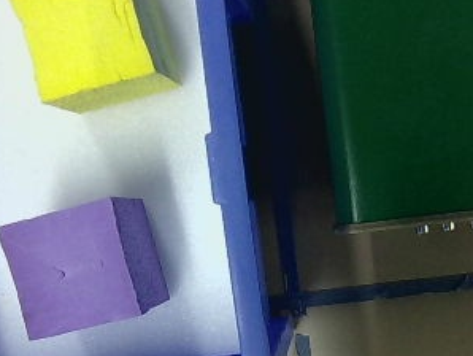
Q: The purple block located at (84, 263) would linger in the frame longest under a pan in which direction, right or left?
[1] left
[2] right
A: 1
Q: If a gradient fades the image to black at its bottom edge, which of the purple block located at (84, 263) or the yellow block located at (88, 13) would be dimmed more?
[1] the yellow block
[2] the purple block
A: 2
